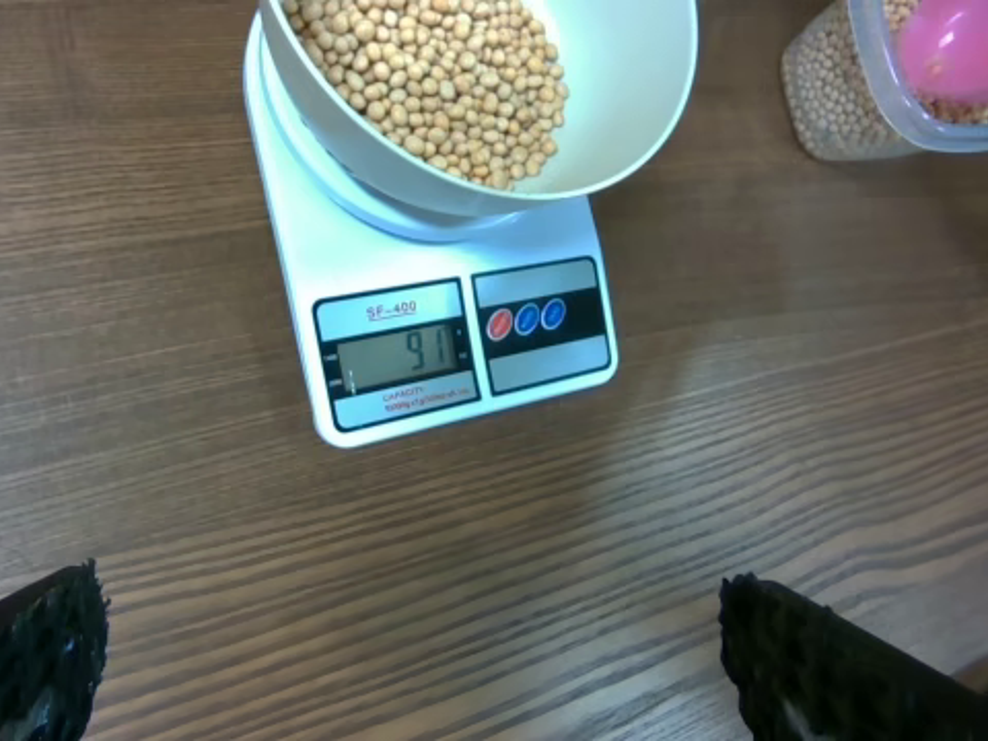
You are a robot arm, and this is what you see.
gripper to the smooth white bowl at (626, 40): go left or go right?
A. right
B. left
Answer: A
For alignment with the pink scoop, how should the TCP move sideways and vertically in the tool frame?
A. 299 mm left and 72 mm down
B. 299 mm right and 72 mm down
C. 299 mm left and 72 mm up
D. 299 mm right and 72 mm up
Answer: D
State the lateral offset of the scale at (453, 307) with respect to the gripper tips. [mm]
Answer: 10 mm right.
Vertical misalignment, gripper frame, to the smooth white bowl: how much and which way?
A. 75 mm up
B. 75 mm down
Answer: A
how far do I still have to push forward to be even with the pink scoop
A. 543 mm
B. 1490 mm
C. 900 mm
D. 328 mm
Answer: D
The smooth white bowl: still ahead of the fingertips after they advance 200 mm in the direction they face?
A. No
B. Yes
Answer: B
